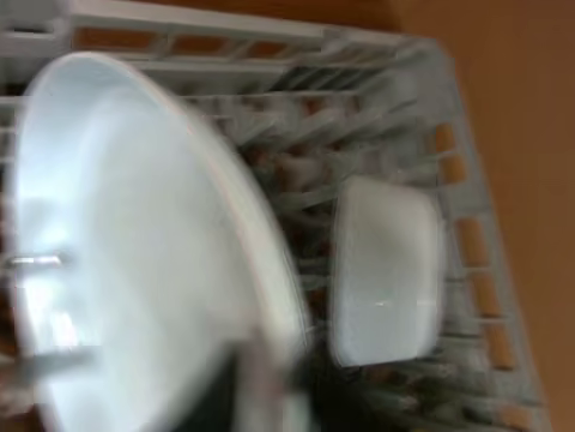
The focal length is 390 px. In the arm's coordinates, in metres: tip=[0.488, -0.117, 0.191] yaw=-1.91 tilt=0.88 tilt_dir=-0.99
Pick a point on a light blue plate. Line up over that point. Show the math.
Light blue plate: at (140, 241)
Going straight down, the gripper lands at: (195, 342)
Offset right in the image ≈ -0.016 m
Offset up in the image ≈ 0.035 m
Image right, in the arm's axes = (cos(yaw), sin(yaw)) = (cos(-1.91), sin(-1.91)) = (-0.333, -0.943)
Image up, in the arm's axes = (-sin(yaw), cos(yaw)) = (0.943, -0.333)
Move = offset right · image right + offset up · image up = -0.016 · (-0.333, -0.943) + 0.035 · (0.943, -0.333) = (0.038, 0.003) m
New position = tip + move = (0.488, -0.117) + (0.038, 0.003) = (0.526, -0.114) m
Length of the move = √(0.038² + 0.003²) = 0.038 m
Lined up to begin with (within 0.02 m)? 0.038 ≥ 0.02, so no
